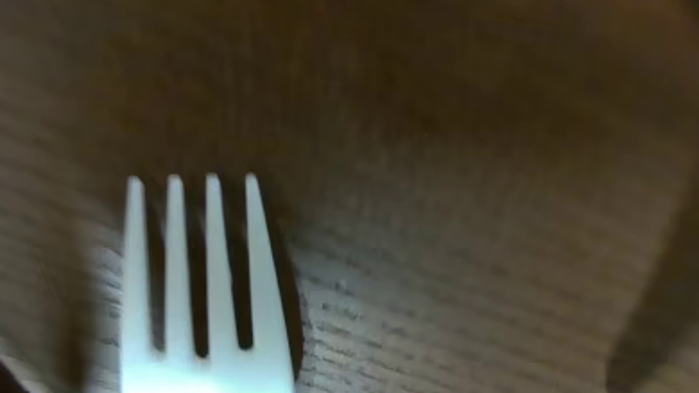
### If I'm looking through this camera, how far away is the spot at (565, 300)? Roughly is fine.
About 4 inches

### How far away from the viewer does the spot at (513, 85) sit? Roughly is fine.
About 3 inches

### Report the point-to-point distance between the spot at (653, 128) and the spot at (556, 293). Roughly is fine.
About 1 inch

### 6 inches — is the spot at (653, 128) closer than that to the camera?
Yes

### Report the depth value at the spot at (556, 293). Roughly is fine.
About 4 inches

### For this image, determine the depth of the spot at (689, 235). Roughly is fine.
About 3 inches

